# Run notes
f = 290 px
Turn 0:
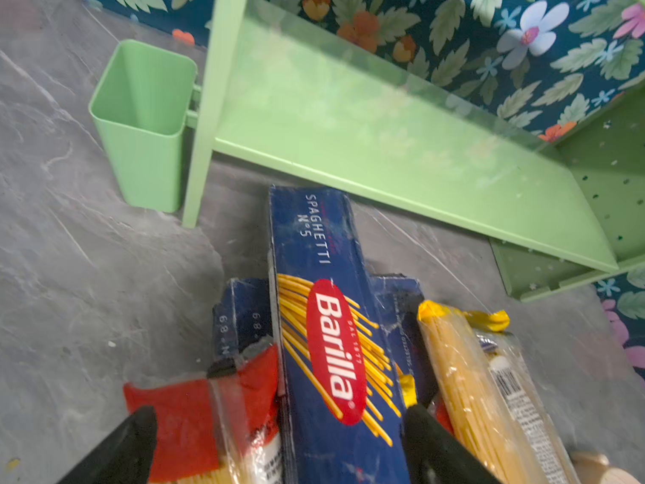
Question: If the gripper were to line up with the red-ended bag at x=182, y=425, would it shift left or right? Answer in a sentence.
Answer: For the red-ended bag at x=182, y=425, it's left.

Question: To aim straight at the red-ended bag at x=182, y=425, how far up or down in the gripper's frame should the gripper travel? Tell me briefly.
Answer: Roughly 57 millimetres down.

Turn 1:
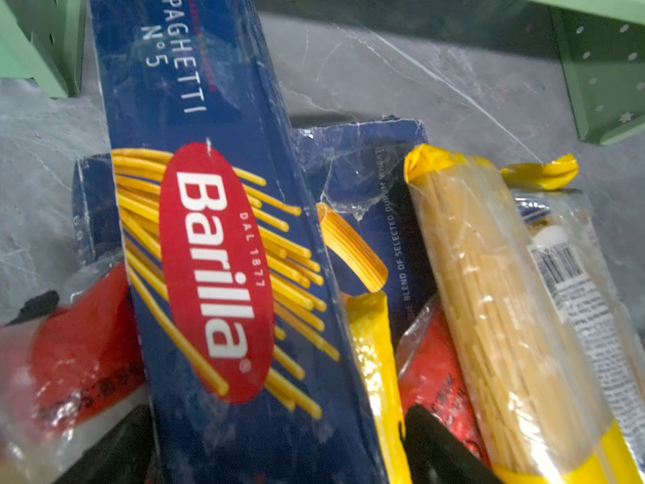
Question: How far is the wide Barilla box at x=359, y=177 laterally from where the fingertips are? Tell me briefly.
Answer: 48 millimetres right or so.

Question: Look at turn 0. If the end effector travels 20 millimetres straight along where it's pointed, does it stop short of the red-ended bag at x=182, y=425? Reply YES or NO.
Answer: YES

